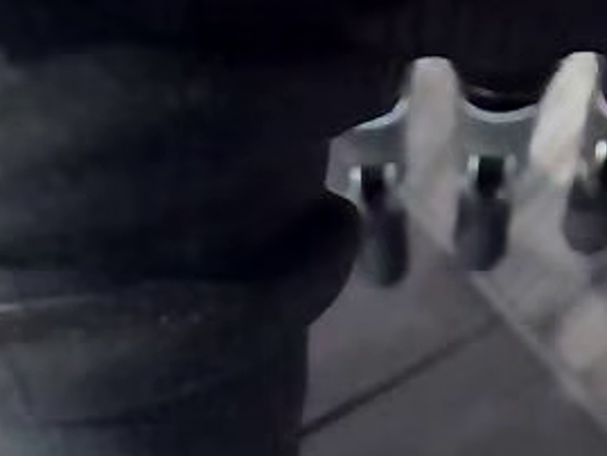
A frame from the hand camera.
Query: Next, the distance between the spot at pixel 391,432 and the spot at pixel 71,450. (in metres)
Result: about 0.356 m
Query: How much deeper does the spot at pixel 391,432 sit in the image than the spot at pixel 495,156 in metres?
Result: about 0.230 m
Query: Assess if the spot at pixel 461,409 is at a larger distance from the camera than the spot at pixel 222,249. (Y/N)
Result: Y
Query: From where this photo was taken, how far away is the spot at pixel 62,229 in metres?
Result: about 0.051 m
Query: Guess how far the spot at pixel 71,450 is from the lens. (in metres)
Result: about 0.057 m
